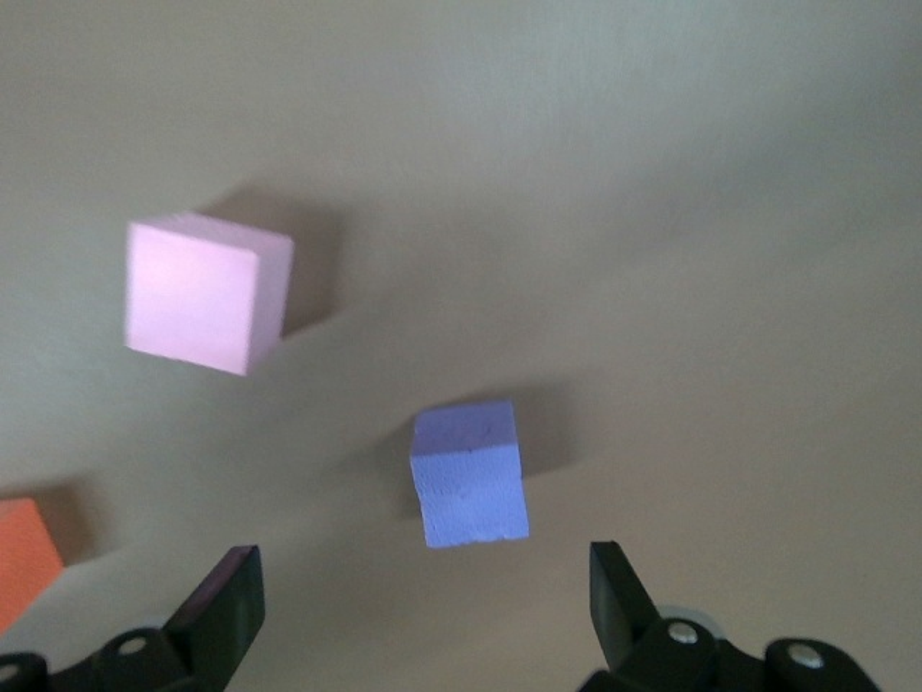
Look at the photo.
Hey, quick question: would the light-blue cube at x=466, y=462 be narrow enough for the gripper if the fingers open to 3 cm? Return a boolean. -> false
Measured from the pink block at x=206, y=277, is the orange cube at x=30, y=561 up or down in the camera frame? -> down
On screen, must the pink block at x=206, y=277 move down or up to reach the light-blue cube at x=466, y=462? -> down
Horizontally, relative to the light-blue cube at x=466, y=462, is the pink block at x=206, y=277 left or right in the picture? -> left
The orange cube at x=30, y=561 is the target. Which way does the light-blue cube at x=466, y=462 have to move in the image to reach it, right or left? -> left
